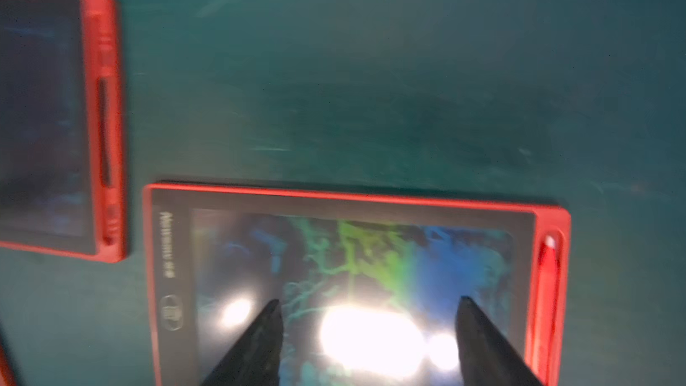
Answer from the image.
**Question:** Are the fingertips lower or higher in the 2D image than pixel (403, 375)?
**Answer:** higher

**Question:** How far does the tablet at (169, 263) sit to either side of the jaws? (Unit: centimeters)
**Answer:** 11.7 cm to the left

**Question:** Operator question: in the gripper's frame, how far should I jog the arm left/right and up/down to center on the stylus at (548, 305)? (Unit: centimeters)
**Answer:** 9.1 cm to the right / 3.6 cm down

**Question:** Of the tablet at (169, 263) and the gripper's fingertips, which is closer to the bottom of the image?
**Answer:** the gripper's fingertips

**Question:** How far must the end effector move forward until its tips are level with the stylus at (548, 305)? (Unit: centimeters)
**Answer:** approx. 3.3 cm

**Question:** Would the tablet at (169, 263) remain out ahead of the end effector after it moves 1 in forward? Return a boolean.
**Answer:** true

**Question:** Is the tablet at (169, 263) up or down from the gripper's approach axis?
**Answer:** down

